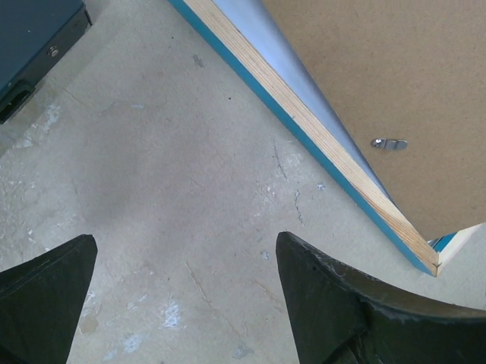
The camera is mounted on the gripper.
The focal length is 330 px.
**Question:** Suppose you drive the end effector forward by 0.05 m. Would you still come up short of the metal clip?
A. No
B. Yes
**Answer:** B.

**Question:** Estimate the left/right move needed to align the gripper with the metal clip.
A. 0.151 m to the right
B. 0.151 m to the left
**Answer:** A.

